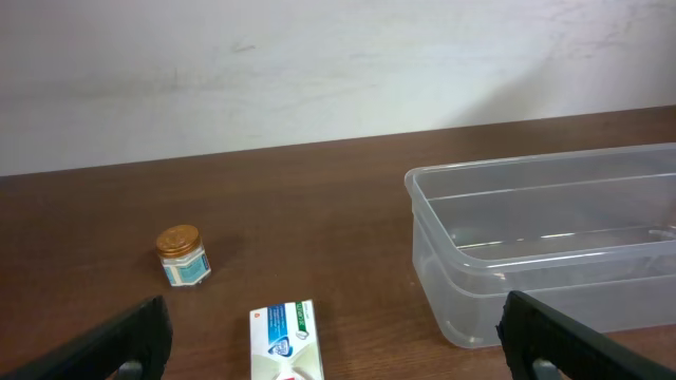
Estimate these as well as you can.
After turning this image 90 degrees to the right, is the jar in the top or bottom half?
Answer: Top.
If the image centre were the origin and the x-axis pointed right, would the jar's x value be negative or positive?
Answer: Negative.
